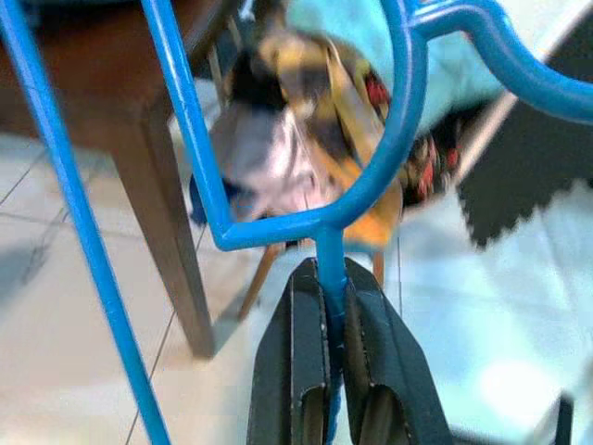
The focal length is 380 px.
As the crow flies, the surface at column 188, row 138 to the surface at column 284, row 235 is 3.6 cm.
The surface at column 54, row 212 appears at a camera distance of 101.1 cm.
From the lens, the surface at column 502, row 371 is about 82.1 cm away.
Seen from the camera, the surface at column 359, row 107 lies further off than the surface at column 188, row 138 by about 36.6 cm.
The z-distance from the camera to the surface at column 284, row 235 is 9.1 cm.
